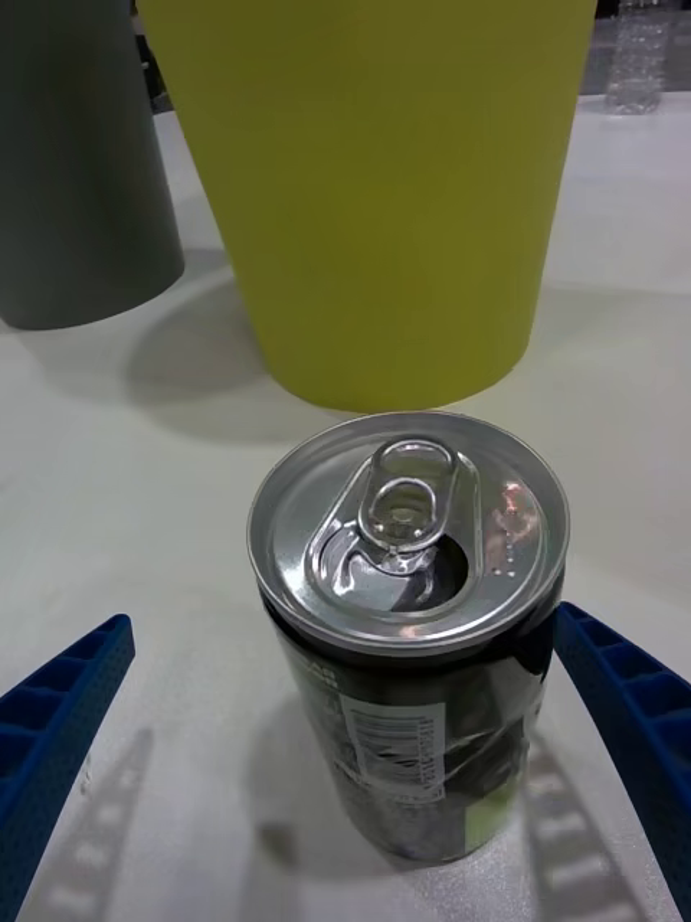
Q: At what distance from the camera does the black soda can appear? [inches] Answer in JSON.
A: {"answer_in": 3.4}
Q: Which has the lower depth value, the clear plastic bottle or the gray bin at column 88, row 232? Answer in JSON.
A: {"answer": "gray bin"}
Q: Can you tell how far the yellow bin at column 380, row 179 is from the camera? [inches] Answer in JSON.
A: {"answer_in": 7.9}
